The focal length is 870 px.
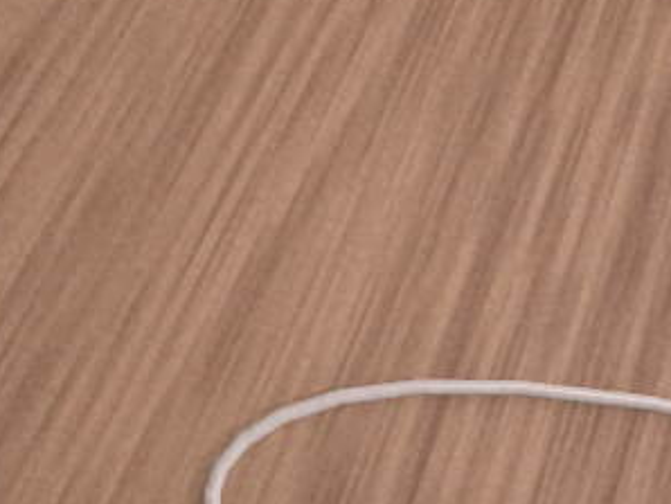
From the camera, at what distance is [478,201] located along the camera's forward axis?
0.258 meters

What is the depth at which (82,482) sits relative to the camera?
0.710ft

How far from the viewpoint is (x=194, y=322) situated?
233 millimetres

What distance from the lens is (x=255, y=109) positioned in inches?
10.06

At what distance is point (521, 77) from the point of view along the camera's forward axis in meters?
0.274

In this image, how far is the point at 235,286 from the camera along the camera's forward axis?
23.8 centimetres

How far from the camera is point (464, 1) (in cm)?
27.9

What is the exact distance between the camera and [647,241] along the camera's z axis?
0.862ft

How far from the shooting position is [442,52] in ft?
0.892
